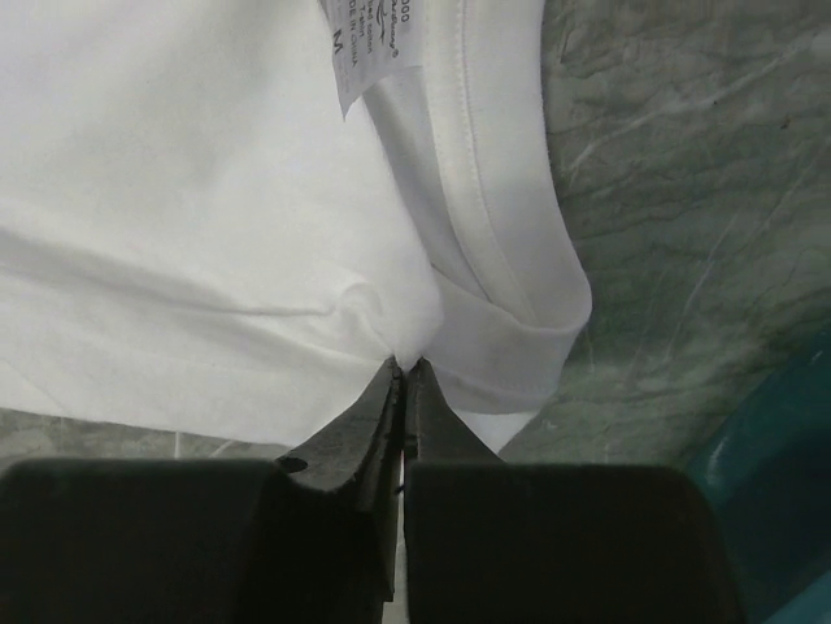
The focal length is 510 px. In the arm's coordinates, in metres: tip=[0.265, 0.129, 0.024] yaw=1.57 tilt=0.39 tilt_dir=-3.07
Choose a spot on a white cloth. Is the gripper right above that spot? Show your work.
White cloth: at (223, 247)
Going straight down, the gripper lands at: (410, 349)
Offset right in the picture: about -0.052 m
Offset up in the picture: about 0.034 m
Picture right, in the arm's axes = (cos(yaw), sin(yaw)) = (cos(1.57), sin(1.57)) = (0.001, 1.000)
Picture up, in the arm's axes = (-sin(yaw), cos(yaw)) = (-1.000, 0.001)
Move = offset right * picture right + offset up * picture up = -0.052 * (0.001, 1.000) + 0.034 * (-1.000, 0.001) = (-0.034, -0.052) m
Target = tip + move = (0.265, 0.129) + (-0.034, -0.052) = (0.231, 0.077) m
Length of the move = sqrt((-0.034)^2 + (-0.052)^2) = 0.062 m
Lined up (within 0.02 m)? 0.062 >= 0.02, so no
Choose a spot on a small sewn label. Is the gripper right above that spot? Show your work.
Small sewn label: at (377, 33)
Going straight down, the gripper lands at: (410, 349)
Offset right in the picture: about -0.005 m
Offset up in the picture: about 0.087 m
Picture right, in the arm's axes = (cos(yaw), sin(yaw)) = (cos(1.57), sin(1.57)) = (0.001, 1.000)
Picture up, in the arm's axes = (-sin(yaw), cos(yaw)) = (-1.000, 0.001)
Move = offset right * picture right + offset up * picture up = -0.005 * (0.001, 1.000) + 0.087 * (-1.000, 0.001) = (-0.087, -0.005) m
Target = tip + move = (0.265, 0.129) + (-0.087, -0.005) = (0.178, 0.124) m
Length of the move = sqrt((-0.087)^2 + (-0.005)^2) = 0.087 m
Lined up (within 0.02 m)? 0.087 >= 0.02, so no
